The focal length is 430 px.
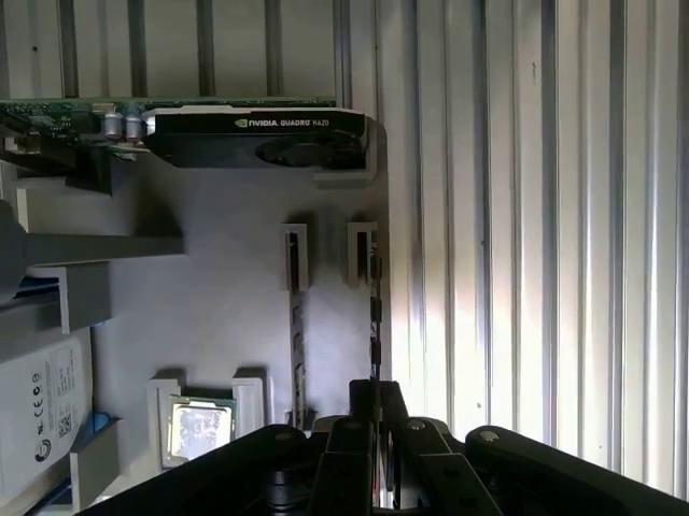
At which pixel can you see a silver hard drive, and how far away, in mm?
(38, 398), 199 mm

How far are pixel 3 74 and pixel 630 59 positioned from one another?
360 millimetres

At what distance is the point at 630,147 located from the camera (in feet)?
0.806

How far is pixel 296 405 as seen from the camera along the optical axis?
231 mm

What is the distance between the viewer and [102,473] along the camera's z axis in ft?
0.754

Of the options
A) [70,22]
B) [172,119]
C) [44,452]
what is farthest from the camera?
[70,22]

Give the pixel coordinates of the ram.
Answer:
(374, 312)

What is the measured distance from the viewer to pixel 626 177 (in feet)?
0.809

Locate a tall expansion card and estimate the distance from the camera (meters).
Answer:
(215, 135), 0.166 meters

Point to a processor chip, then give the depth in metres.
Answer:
(201, 425), 0.236 metres

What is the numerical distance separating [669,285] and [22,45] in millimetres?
402

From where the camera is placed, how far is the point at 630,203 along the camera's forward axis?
248 millimetres

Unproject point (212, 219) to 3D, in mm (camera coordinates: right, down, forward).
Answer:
(-75, -24, 239)

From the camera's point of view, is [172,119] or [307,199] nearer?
[172,119]

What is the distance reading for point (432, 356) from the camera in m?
0.251

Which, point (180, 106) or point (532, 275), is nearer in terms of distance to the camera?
point (180, 106)

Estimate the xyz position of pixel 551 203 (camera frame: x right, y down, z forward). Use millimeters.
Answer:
(120, -34, 247)

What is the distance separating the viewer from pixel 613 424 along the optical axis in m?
0.257

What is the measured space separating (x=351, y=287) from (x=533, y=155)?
0.130 metres

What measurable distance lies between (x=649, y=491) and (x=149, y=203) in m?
0.244

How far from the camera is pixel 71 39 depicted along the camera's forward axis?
24.0cm
